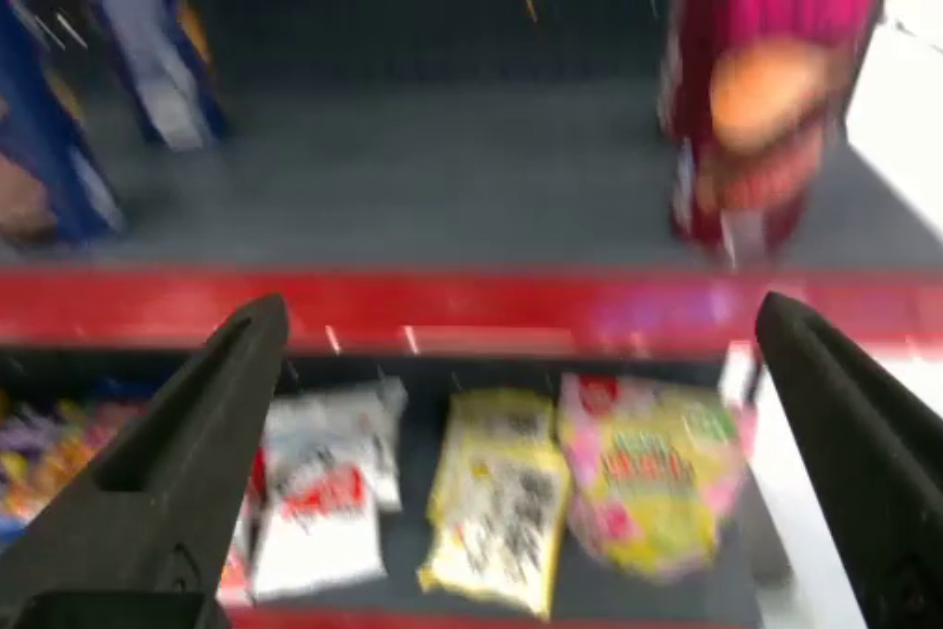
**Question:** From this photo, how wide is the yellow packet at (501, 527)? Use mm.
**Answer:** Approx. 125 millimeters

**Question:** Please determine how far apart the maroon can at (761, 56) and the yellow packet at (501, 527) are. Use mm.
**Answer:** Approx. 521 millimeters

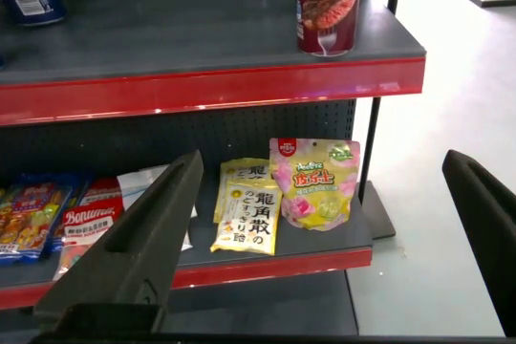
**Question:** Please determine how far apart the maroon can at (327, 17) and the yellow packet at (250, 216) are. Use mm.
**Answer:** Approx. 471 millimeters

